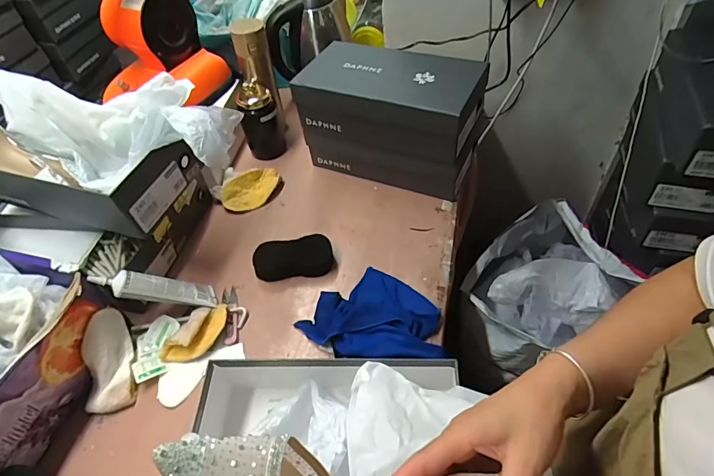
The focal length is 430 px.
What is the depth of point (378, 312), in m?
0.61
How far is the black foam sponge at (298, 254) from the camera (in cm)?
69.7
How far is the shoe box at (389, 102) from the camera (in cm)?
73.5
